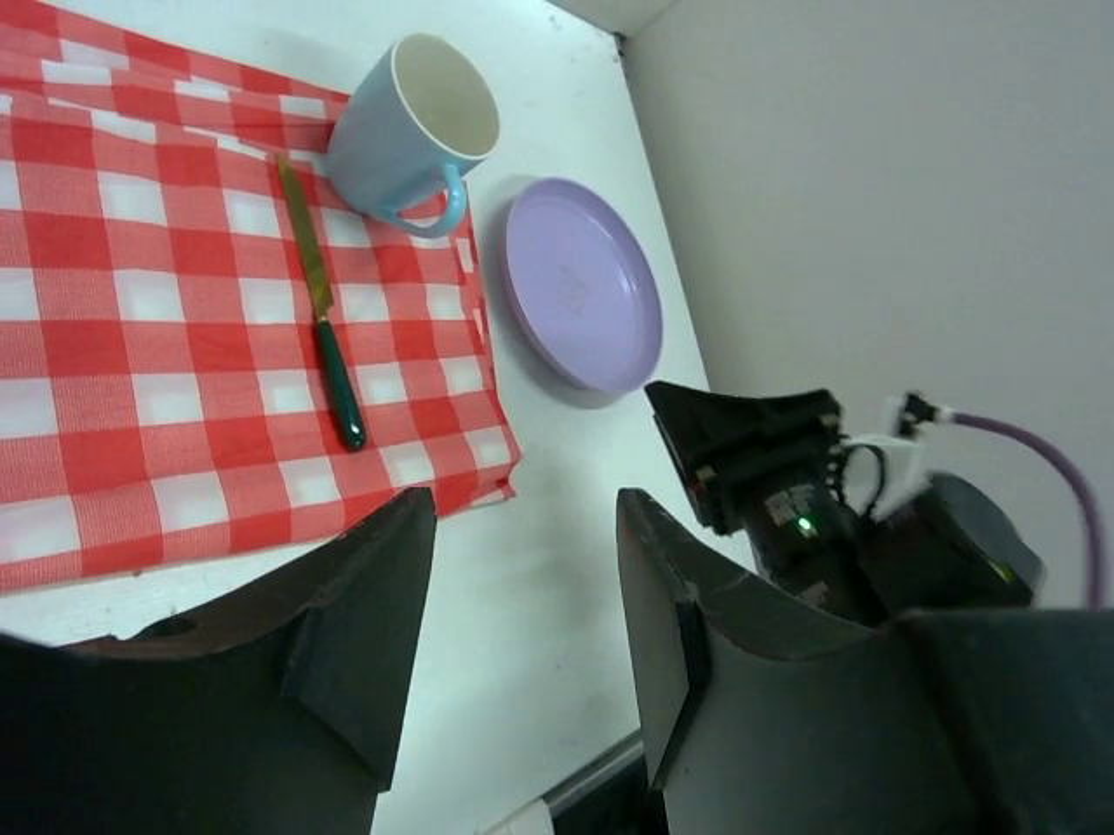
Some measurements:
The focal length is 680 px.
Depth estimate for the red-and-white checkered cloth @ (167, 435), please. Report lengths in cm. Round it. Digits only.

34

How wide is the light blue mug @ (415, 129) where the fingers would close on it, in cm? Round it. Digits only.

9

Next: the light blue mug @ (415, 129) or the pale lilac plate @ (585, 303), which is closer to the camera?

light blue mug

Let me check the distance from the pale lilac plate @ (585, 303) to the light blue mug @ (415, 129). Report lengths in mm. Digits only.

264

